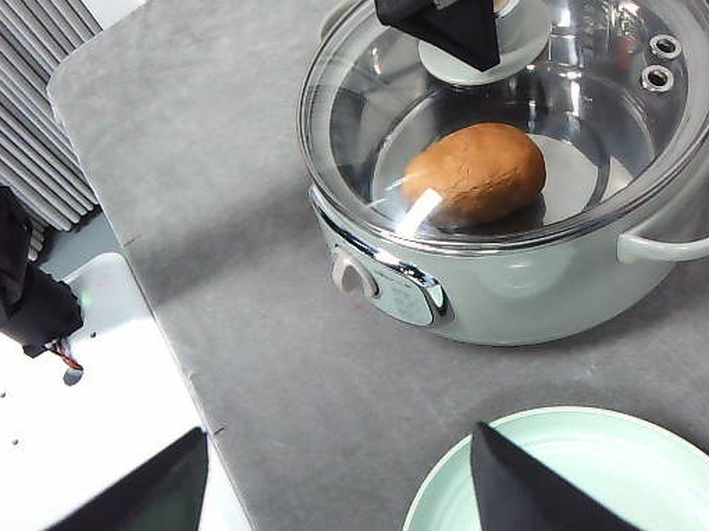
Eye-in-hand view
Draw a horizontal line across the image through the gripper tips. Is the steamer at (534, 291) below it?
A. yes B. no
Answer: B
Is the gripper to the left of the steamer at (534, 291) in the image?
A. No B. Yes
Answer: B
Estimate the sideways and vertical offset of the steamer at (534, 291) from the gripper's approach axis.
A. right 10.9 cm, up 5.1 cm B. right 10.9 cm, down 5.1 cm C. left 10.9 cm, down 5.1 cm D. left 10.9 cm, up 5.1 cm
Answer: B
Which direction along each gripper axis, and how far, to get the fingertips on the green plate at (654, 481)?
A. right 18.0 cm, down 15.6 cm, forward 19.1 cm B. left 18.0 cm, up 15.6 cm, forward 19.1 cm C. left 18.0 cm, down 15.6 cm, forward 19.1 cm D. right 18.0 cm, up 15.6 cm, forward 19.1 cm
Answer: A
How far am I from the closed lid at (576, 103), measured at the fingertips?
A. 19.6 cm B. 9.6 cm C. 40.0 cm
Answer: C
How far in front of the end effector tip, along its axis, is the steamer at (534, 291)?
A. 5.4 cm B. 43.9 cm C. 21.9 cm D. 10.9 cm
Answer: C
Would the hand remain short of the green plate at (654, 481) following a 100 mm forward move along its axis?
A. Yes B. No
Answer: A
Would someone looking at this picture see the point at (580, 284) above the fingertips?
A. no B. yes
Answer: B
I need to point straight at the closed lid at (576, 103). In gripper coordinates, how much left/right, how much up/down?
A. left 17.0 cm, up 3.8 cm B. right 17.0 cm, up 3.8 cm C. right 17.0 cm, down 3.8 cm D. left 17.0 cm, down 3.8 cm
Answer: B
